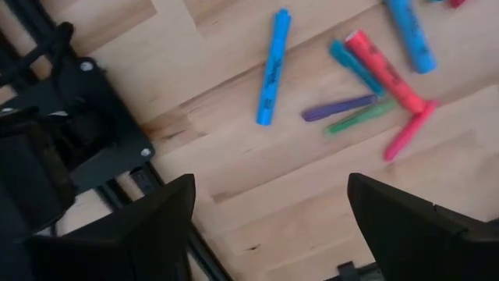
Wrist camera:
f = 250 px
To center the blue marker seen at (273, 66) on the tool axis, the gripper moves 12 mm right and 40 mm up.
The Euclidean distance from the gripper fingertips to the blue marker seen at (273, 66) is 185 mm.
